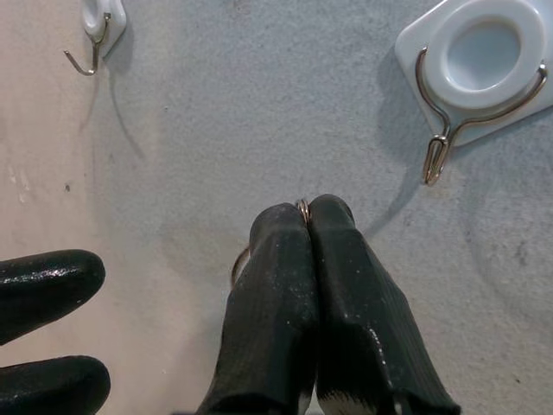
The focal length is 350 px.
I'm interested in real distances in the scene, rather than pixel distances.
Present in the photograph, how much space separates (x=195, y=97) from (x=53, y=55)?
6.84 inches

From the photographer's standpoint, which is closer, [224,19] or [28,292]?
[28,292]

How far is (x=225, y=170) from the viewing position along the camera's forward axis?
181mm

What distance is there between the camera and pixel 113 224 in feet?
0.901

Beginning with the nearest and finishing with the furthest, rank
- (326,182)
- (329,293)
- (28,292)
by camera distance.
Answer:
(329,293) → (28,292) → (326,182)

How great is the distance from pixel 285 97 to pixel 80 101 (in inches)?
7.61

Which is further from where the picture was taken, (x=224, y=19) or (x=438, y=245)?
(x=224, y=19)

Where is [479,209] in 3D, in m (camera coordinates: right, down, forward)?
(0.064, 0.003, 0.112)

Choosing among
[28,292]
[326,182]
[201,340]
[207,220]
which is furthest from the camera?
[201,340]

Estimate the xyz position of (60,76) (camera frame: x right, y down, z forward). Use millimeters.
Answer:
(-170, -97, 277)

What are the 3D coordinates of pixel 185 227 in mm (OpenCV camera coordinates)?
(-56, 17, 214)

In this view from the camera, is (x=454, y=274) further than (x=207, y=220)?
No

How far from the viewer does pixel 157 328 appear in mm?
266

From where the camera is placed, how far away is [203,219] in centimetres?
20.1

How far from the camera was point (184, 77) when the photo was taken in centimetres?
18.5

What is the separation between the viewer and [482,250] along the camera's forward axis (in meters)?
0.114

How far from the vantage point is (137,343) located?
0.293 m

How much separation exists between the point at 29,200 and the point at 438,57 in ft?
1.448

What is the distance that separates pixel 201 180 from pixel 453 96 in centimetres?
13.3

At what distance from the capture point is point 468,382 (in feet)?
0.414

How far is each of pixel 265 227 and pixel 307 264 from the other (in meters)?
0.023

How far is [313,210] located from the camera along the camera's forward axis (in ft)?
0.350
